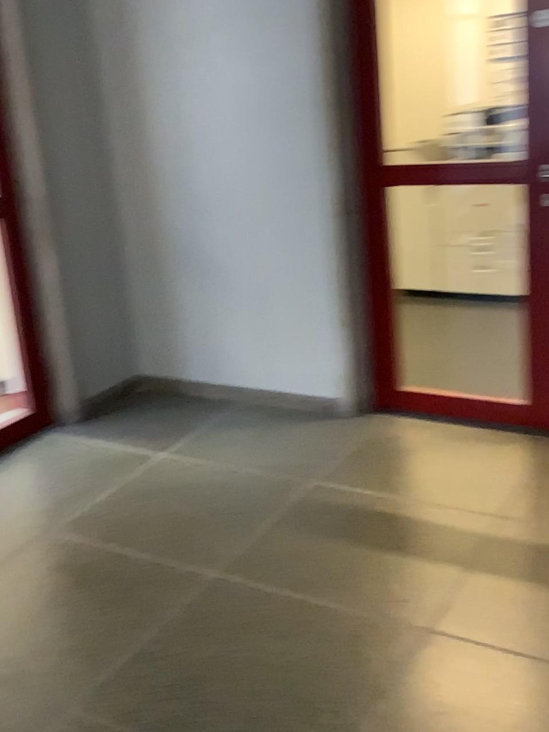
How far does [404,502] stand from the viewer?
329cm

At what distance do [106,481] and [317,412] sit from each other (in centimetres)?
103

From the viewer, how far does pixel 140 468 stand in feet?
12.5

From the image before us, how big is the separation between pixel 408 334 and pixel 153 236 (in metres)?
1.31

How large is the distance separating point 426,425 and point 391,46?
5.18ft

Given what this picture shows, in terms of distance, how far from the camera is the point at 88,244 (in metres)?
4.36

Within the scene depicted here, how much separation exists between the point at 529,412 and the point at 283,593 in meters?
1.44

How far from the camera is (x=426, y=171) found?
3.65 m

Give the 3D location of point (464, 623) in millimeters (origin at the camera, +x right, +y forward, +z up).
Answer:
(524, 2602, -708)

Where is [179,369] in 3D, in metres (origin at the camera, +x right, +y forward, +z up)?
(-0.47, 4.55, -0.02)

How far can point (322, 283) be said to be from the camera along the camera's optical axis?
158 inches

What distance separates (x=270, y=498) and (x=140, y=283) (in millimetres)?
1498

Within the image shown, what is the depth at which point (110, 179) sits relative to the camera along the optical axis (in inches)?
172

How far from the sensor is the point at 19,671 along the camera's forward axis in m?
2.57

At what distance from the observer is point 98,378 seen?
14.8 feet

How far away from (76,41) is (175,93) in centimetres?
52

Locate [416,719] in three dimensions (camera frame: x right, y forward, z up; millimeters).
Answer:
(341, 2274, -840)

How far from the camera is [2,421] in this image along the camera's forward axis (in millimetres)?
4152
